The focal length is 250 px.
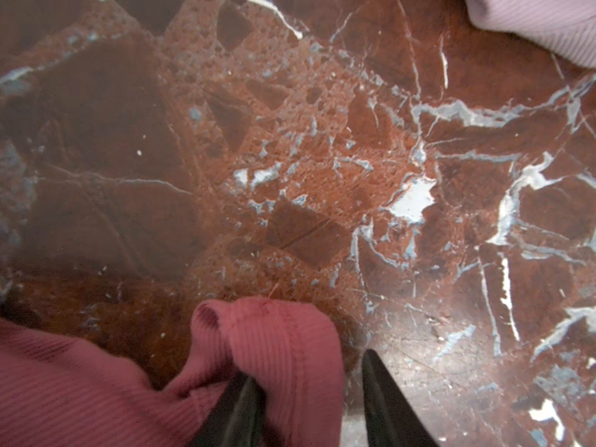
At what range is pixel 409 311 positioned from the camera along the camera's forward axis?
10.1cm

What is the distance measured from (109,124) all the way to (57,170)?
2.7 centimetres

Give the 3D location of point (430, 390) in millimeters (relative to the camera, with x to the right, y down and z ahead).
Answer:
(56, 65, 100)

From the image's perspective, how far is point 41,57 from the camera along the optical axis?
110mm

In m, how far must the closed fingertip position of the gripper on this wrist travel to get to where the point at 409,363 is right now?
0.041

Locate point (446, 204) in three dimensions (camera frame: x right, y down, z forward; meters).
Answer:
(0.062, -0.007, 0.100)

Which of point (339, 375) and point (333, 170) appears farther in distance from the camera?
point (333, 170)

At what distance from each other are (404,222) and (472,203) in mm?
30

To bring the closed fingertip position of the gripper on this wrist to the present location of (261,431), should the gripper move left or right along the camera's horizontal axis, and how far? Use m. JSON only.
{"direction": "left", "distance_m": 0.019}

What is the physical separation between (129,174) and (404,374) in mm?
137

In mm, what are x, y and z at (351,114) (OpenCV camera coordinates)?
(22, -42, 102)

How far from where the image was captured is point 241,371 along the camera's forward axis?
0.269 feet

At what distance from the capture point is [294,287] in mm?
104

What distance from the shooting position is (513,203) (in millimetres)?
98

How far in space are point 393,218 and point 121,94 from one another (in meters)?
0.121

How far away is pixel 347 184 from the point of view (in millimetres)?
102

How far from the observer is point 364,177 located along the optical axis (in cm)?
10.2

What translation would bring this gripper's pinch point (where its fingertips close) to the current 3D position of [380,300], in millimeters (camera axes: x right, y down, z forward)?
(28, -21, 8)

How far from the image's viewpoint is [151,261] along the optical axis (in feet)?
0.353

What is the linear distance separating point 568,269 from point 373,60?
116 mm

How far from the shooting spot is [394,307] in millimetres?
101

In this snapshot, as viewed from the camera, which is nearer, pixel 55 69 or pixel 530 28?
pixel 530 28

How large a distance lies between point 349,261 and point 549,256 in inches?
3.32

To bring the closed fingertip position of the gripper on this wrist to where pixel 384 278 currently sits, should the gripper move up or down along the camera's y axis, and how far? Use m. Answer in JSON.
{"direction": "up", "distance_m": 0.029}
